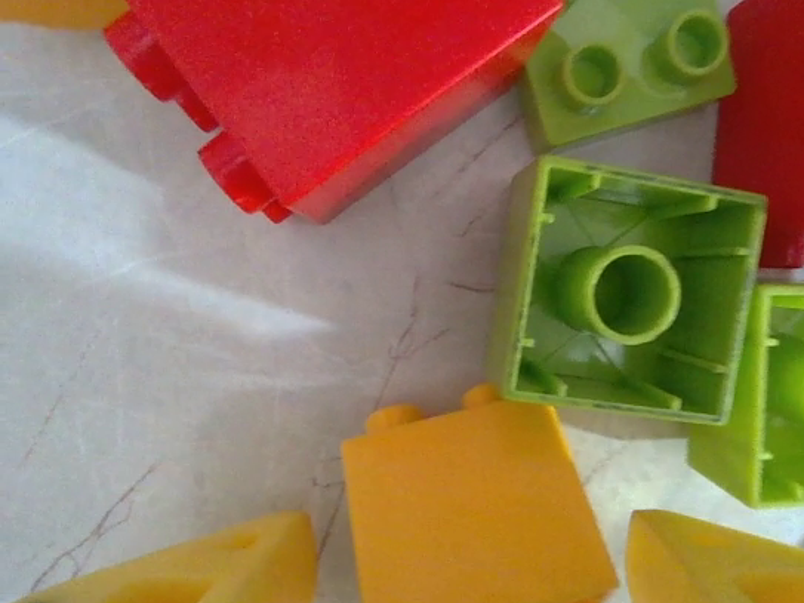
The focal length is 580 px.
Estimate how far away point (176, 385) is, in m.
0.09
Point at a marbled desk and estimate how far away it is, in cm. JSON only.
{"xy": [179, 337], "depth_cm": 9.2}
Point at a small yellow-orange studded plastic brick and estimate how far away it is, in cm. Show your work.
Location: (467, 520)
Opposite edges: (354, 556), (584, 490)
Size in pixels = √((584 - 354)² + (556 - 490)²) = 239 px
Physical size ≈ 3.1 cm
Depth = focal length · physical size / size in pixels = 580 · 3.1 / 239 = 7.5 cm
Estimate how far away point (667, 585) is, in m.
0.07
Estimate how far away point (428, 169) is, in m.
0.09
